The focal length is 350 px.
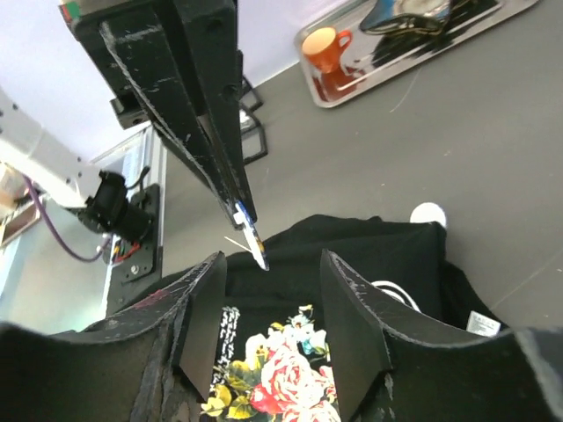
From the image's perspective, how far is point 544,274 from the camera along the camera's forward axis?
32.2 cm

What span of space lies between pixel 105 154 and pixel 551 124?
88.8cm

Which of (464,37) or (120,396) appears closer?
(120,396)

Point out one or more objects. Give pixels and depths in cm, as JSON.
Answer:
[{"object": "brooch", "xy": [252, 236], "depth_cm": 19.3}, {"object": "orange cup", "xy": [330, 48], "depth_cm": 56.2}]

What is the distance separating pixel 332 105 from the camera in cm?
55.6

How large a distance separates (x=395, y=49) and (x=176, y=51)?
0.515 m

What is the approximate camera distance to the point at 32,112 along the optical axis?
0.754 m

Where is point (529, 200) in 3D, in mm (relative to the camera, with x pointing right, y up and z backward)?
(261, 15, -360)

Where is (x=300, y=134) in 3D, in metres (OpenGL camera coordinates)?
(0.031, 0.132, -0.570)

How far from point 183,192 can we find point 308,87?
0.298 meters

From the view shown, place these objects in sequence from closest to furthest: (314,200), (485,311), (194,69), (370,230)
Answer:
(194,69) < (485,311) < (370,230) < (314,200)

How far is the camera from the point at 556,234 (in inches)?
13.14

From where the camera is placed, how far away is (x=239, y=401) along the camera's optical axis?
0.390 meters

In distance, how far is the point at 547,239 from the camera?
0.335 metres

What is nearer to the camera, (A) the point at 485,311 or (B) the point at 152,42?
(B) the point at 152,42

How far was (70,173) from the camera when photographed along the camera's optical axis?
480mm

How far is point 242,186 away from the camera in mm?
193

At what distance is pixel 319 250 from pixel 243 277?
5.09 inches
